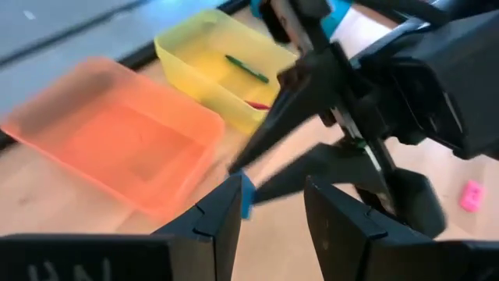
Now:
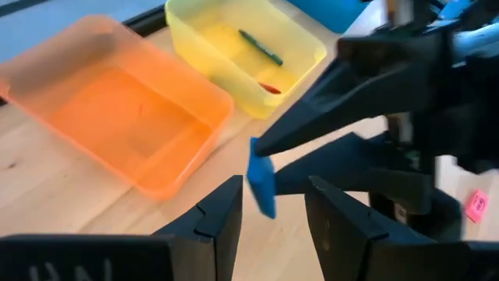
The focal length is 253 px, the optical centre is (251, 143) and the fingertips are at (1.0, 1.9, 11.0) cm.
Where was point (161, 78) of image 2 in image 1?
[156, 106]
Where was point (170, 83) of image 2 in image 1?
[164, 110]
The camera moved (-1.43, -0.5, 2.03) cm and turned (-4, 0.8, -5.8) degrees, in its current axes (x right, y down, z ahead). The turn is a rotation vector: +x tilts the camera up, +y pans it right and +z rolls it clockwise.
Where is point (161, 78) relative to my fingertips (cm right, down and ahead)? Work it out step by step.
Match in image 1: (156, 106)
Lens distortion: small
With the camera's turn undone = (156, 106) rotated by (4, -0.8, 5.8) degrees = (156, 78)
Shift in x = 156 - 161 = -5 px, too small to triangulate
Estimated depth ≈ 30.3 cm
Right of the camera = (x - centre x) · depth / focal length = (161 - 251) · 30.3 / 253 = -10.8 cm
Down from the camera = (y - centre y) · depth / focal length = (78 - 143) · 30.3 / 253 = -7.8 cm
From the fingertips = (right, down, depth) - fingertips = (-10.8, -7.8, 30.3) - (1.0, 1.9, 11.0) = (-11.8, -9.7, 19.3) cm
Would closing now pinch that exact spot? no
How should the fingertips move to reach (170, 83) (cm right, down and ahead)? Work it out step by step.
Match in image 1: (164, 110)
Lens distortion: small
With the camera's turn undone = (164, 110) rotated by (4, -0.8, 5.8) degrees = (164, 83)
Shift in x = 164 - 170 = -6 px, too small to triangulate
Estimated depth ≈ 30.3 cm
Right of the camera = (x - centre x) · depth / focal length = (170 - 251) · 30.3 / 253 = -9.7 cm
Down from the camera = (y - centre y) · depth / focal length = (83 - 143) · 30.3 / 253 = -7.2 cm
From the fingertips = (right, down, depth) - fingertips = (-9.7, -7.2, 30.3) - (1.0, 1.9, 11.0) = (-10.7, -9.1, 19.3) cm
Would closing now pinch that exact spot? no
